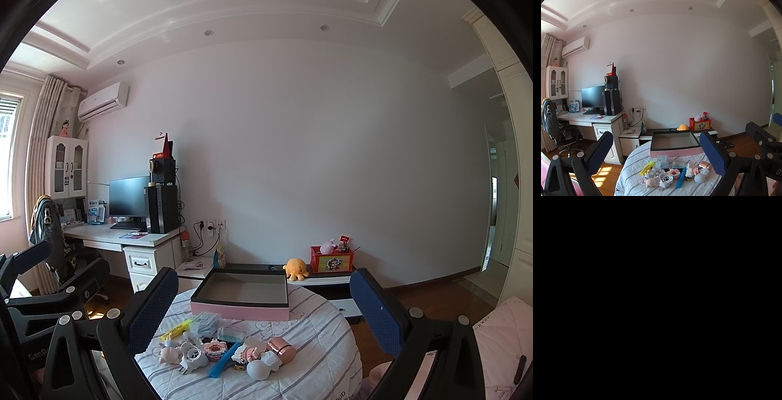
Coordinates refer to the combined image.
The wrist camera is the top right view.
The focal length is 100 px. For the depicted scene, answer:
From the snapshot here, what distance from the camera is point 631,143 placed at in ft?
4.417

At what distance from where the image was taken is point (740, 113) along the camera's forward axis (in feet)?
5.716

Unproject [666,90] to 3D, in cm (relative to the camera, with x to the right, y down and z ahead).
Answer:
(8.9, -11.8, 169.4)

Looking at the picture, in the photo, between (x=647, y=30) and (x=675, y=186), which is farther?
(x=647, y=30)

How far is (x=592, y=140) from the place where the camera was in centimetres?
175.2

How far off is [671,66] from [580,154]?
1731mm

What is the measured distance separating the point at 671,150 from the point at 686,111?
1275 mm

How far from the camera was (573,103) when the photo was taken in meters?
1.648

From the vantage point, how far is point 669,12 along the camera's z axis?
5.174 feet

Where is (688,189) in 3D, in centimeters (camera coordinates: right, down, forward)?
(10.8, 33.4, 26.6)

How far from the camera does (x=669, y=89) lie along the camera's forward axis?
1694 mm

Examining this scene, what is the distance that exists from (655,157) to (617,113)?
115.2cm

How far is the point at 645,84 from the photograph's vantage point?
168.1 centimetres

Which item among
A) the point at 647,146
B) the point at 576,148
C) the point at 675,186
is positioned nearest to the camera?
the point at 675,186

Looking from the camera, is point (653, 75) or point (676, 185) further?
point (653, 75)

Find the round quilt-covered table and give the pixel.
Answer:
(640, 194)

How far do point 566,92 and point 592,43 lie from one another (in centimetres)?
124.5

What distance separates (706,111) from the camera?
1725 mm
